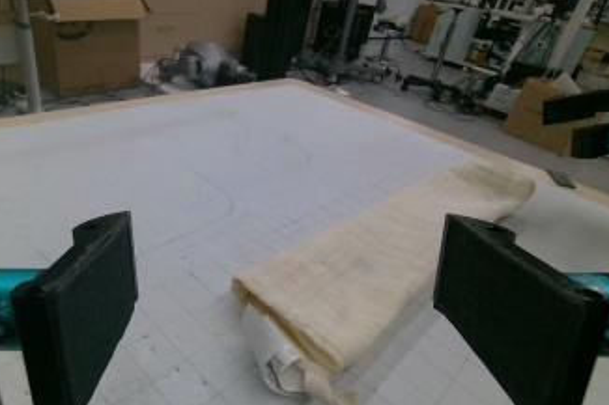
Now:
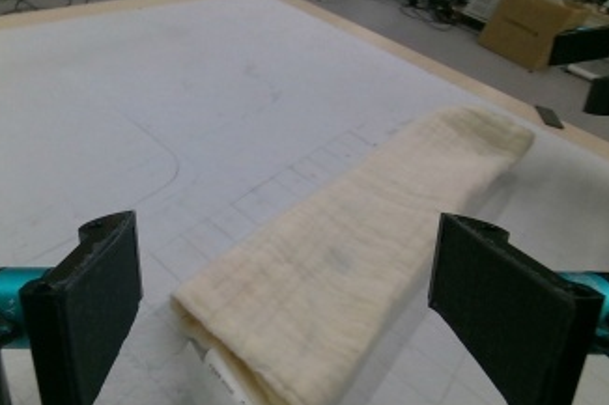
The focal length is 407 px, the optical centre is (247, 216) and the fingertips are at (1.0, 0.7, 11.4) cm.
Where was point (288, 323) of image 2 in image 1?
[324, 305]
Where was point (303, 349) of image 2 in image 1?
[336, 323]
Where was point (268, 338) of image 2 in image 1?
[308, 311]
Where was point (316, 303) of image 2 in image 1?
[346, 293]
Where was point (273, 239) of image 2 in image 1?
[310, 248]
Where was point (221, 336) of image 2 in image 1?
[271, 304]
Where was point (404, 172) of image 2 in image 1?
[418, 208]
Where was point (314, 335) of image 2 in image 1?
[345, 314]
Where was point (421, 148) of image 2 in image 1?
[434, 193]
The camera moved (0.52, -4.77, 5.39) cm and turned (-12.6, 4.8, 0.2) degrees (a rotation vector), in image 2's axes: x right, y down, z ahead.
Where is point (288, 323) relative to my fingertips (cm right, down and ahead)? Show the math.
Same point in image 1: (324, 305)
Lens distortion: small
Without the rotation = (324, 305) rotated by (12.6, -4.8, -0.2) degrees = (288, 213)
Disparity in y = 213 − 323 = -110 px
Pixels from centre = 213 − 216 = -3 px
Depth = (focal length × move down − pixels from centre × move ahead) / disparity = (407 × (-4.77) − (-3) × 5.39) / (-110) = (-1941.39 − (-16.17)) / (-110) = -1925.22 / (-110) = 17.5 cm
Right of the camera = (x − centre x) × depth / focal length = (288 − 247) × 17.5 / 407 = 1.8 cm
Down from the camera = (y − centre y) × depth / focal length = (323 − 216) × 17.5 / 407 = 4.6 cm
Offset = (right, down, depth) − fingertips = (1.8, 4.6, 17.5) − (1.0, 0.7, 11.4) = (0.8, 3.9, 6.1) cm
Would the fingertips close on that exact spot? no
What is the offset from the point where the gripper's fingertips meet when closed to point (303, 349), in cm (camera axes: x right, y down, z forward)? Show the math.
Same point in image 1: (336, 323)
Lens distortion: small
Without the rotation = (336, 323) rotated by (12.6, -4.8, -0.2) degrees = (299, 230)
Disparity in y = 230 − 349 = -119 px
Pixels from centre = 230 − 216 = 14 px
Depth = (focal length × move down − pixels from centre × move ahead) / disparity = (407 × (-4.77) − 14 × 5.39) / (-119) = (-1941.39 − 75.46) / (-119) = -2016.85 / (-119) = 16.9 cm
Right of the camera = (x − centre x) × depth / focal length = (303 − 247) × 16.9 / 407 = 2.3 cm
Down from the camera = (y − centre y) × depth / focal length = (349 − 216) × 16.9 / 407 = 5.5 cm
Offset = (right, down, depth) − fingertips = (2.3, 5.5, 16.9) − (1.0, 0.7, 11.4) = (1.3, 4.8, 5.5) cm
Would the fingertips close on that exact spot? no
